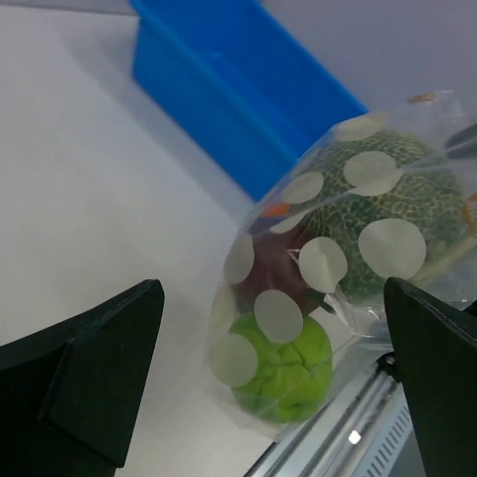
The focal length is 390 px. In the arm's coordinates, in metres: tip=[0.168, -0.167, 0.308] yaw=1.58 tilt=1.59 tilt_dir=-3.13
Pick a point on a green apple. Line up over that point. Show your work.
Green apple: pixel (284, 363)
Going straight down, the gripper lands at: (108, 448)
Error right in the picture ≈ 0.043 m
Error up in the picture ≈ 0.004 m
Picture right, in the arm's axes = (cos(yaw), sin(yaw)) = (cos(1.58), sin(1.58)) = (-0.009, 1.000)
Picture up, in the arm's axes = (-sin(yaw), cos(yaw)) = (-1.000, -0.009)
Move = error right · picture right + error up · picture up = 0.043 · (-0.009, 1.000) + 0.004 · (-1.000, -0.009) = (-0.004, 0.043) m
Goal = tip + move = (0.168, -0.167) + (-0.004, 0.043) = (0.164, -0.124) m
Distance to move = √((-0.004)² + 0.043²) = 0.043 m
Lined up to begin with (within 0.02 m)? 0.043 ≥ 0.02, so no
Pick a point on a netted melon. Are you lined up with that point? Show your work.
Netted melon: pixel (384, 209)
Going straight down, the gripper lands at: (108, 448)
Error right in the picture ≈ 0.054 m
Error up in the picture ≈ 0.055 m
Picture right, in the arm's axes = (cos(yaw), sin(yaw)) = (cos(1.58), sin(1.58)) = (-0.009, 1.000)
Picture up, in the arm's axes = (-sin(yaw), cos(yaw)) = (-1.000, -0.009)
Move = error right · picture right + error up · picture up = 0.054 · (-0.009, 1.000) + 0.055 · (-1.000, -0.009) = (-0.055, 0.054) m
Goal = tip + move = (0.168, -0.167) + (-0.055, 0.054) = (0.113, -0.113) m
Distance to move = √((-0.055)² + 0.054²) = 0.077 m
Lined up (within 0.02 m)? 0.077 ≥ 0.02, so no
